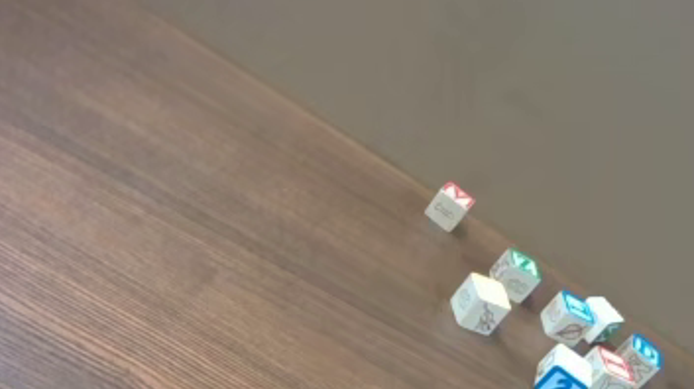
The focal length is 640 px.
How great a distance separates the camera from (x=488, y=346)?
0.456 m

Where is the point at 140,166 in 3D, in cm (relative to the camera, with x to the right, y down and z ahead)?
(-12.9, -1.7, 42.7)

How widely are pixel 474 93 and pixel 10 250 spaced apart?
1.316ft

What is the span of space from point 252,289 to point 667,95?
402 mm

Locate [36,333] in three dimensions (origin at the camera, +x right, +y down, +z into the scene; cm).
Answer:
(-13.3, 6.0, 29.0)

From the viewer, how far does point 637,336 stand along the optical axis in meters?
0.519

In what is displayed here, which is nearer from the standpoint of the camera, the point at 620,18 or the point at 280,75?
the point at 620,18

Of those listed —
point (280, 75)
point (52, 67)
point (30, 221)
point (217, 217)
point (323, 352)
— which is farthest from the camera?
point (280, 75)

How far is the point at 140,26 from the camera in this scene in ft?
1.939

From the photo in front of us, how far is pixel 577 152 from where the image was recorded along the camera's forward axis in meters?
0.582

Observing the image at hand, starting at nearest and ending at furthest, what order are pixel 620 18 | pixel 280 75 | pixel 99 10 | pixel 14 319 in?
pixel 14 319 < pixel 620 18 < pixel 99 10 < pixel 280 75

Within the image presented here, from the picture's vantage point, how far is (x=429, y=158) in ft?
2.039

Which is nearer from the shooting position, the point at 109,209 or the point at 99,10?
the point at 109,209

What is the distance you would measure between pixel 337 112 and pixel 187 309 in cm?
32.4

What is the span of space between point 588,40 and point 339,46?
8.82 inches

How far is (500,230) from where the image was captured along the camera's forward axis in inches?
24.94

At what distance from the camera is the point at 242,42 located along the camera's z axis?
2.043 feet

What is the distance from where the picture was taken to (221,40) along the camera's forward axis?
2.058 feet

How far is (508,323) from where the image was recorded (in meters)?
0.498

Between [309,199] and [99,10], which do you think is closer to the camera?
[309,199]

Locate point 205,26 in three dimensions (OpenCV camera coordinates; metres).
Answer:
(-0.129, -0.156, 0.626)

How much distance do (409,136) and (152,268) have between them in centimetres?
32.4

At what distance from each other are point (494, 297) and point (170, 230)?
0.745 ft
